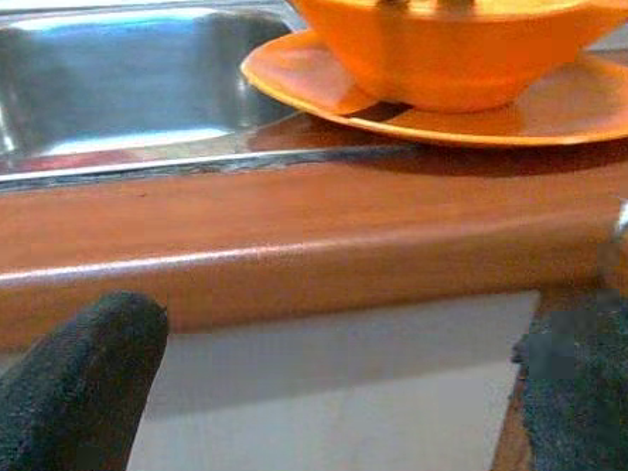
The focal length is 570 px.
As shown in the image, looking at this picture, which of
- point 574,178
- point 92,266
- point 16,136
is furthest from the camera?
point 16,136

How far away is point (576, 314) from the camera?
89mm

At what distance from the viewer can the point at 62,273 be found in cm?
19.2

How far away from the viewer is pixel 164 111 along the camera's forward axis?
2.071ft

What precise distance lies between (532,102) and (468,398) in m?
0.158

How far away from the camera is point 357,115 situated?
27.7cm

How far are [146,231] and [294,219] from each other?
0.180 ft

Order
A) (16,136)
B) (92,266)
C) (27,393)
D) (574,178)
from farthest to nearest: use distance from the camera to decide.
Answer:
1. (16,136)
2. (574,178)
3. (92,266)
4. (27,393)

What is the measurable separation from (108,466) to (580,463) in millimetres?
67

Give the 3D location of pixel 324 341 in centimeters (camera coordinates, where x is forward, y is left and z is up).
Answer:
(25.2, -0.5, -4.8)

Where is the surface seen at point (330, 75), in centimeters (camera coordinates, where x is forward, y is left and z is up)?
(32.3, -0.9, 8.9)

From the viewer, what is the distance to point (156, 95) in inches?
24.55

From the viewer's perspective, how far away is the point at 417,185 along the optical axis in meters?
0.237

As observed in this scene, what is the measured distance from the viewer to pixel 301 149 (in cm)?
26.5

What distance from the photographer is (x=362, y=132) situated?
28.0cm

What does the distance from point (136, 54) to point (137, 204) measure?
0.433 m

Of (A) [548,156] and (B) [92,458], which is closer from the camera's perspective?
(B) [92,458]

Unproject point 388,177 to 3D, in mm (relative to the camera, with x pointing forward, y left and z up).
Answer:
(244, -31, 24)

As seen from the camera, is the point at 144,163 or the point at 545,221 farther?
the point at 144,163

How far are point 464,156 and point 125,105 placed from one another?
1.525ft

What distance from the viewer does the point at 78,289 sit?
195mm

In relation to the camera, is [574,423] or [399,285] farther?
[399,285]

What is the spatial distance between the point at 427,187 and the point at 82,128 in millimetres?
498
